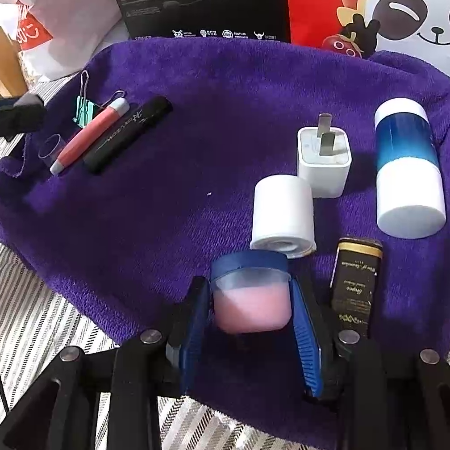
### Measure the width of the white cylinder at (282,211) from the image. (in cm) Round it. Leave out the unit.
3

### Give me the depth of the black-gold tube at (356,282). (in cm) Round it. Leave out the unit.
11

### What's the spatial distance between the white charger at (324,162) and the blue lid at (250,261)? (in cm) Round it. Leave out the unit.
6

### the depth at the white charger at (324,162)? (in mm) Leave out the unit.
124

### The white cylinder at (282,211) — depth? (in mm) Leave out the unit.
115

